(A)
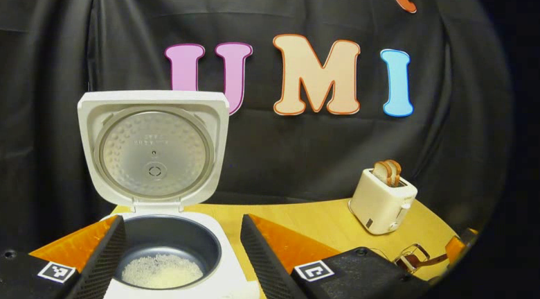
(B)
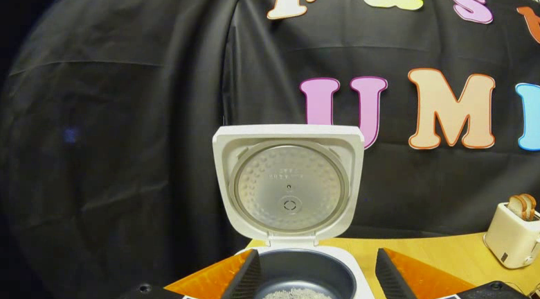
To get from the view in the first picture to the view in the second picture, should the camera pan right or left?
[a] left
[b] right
[a]
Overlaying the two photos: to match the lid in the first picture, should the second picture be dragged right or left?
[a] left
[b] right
[a]
